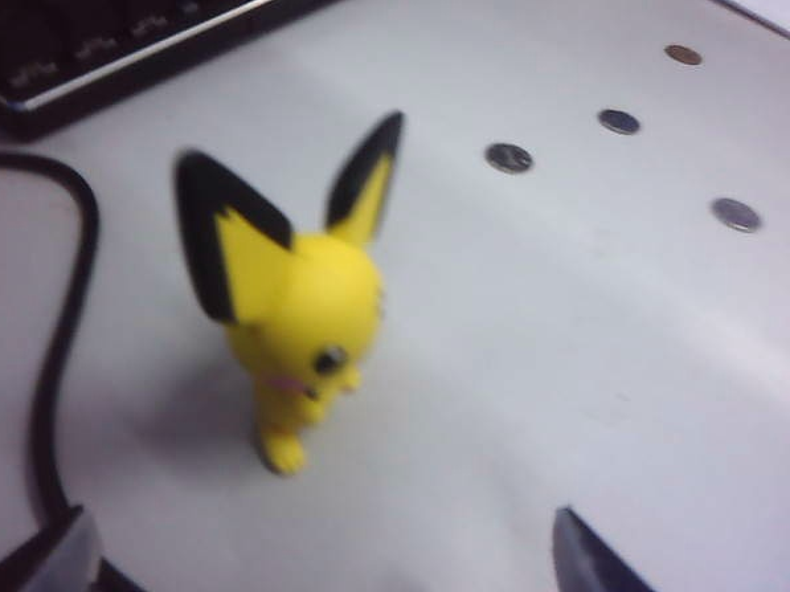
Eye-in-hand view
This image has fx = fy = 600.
> If a person carried the doll near [298, 315] to the coin near [683, 56], would they be moving it farther from the camera or closer to the camera?
farther
> Should the gripper translate right or left in the image frame to decrease separation from the coin near [683, 56]?
right
> Tell me whether the doll near [298, 315] needs to go down or up in the image to reach the coin near [683, 56].
up
